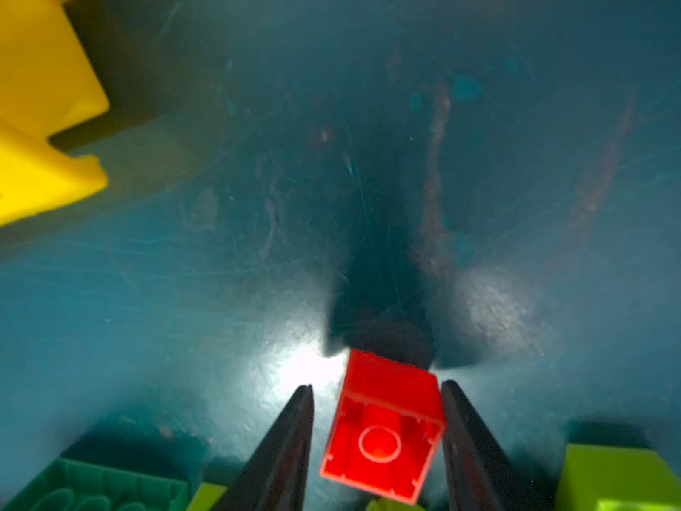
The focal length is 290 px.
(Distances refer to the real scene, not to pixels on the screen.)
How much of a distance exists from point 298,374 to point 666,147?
0.455ft

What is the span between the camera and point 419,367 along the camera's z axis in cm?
10.5

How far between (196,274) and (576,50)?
0.137 meters

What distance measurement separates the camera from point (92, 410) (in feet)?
0.438

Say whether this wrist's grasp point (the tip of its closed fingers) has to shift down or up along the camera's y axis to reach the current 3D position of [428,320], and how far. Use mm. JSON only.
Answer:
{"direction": "up", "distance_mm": 27}

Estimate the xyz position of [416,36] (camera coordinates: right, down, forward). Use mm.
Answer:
(22, -58, 79)

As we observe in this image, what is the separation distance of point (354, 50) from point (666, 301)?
0.412ft

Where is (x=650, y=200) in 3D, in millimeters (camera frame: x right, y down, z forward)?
(96, -16, 80)

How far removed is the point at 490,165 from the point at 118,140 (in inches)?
4.75

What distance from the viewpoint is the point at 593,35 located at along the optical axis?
72 mm

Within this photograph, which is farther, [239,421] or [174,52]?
[239,421]

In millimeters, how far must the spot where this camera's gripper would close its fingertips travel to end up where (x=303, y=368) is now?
33

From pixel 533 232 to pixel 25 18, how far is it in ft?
0.486

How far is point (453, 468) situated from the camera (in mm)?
83

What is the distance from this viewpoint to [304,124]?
9.0 centimetres

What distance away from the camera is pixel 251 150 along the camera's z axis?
94 millimetres

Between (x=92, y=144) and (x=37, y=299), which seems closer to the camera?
(x=92, y=144)

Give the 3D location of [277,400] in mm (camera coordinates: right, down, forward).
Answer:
(-25, 54, 119)

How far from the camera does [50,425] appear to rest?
0.139 metres

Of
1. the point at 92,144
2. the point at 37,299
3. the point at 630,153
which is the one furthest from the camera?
the point at 37,299

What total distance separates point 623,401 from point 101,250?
0.197m

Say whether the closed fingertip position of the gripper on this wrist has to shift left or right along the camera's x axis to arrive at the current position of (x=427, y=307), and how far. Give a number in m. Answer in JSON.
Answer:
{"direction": "right", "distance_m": 0.018}

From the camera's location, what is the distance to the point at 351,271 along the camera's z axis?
10.0 centimetres

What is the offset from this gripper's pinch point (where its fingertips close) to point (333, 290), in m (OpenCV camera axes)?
(-0.016, -0.037, 0.008)

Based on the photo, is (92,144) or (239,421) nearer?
(92,144)

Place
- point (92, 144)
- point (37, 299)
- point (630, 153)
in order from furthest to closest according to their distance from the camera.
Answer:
point (37, 299) → point (92, 144) → point (630, 153)

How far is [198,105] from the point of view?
0.093 meters
